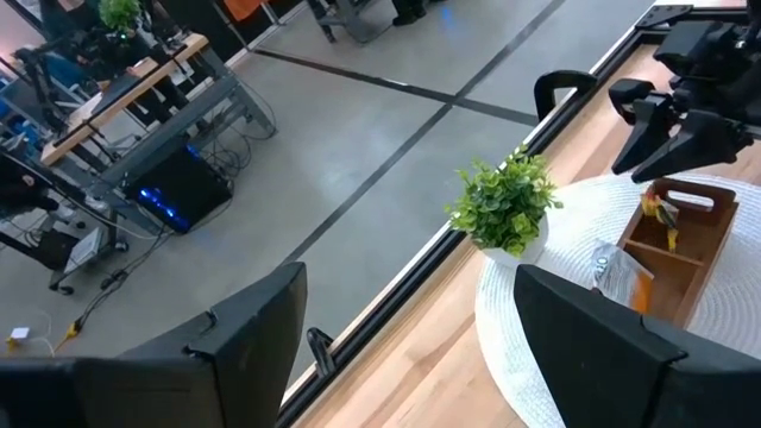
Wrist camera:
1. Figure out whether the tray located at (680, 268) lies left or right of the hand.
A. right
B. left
A. right
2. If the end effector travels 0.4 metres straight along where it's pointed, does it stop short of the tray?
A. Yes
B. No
B. No
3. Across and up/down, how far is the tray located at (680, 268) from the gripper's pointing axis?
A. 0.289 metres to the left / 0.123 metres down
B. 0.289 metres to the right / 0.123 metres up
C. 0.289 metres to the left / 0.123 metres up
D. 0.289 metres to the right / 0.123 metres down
D. 0.289 metres to the right / 0.123 metres down
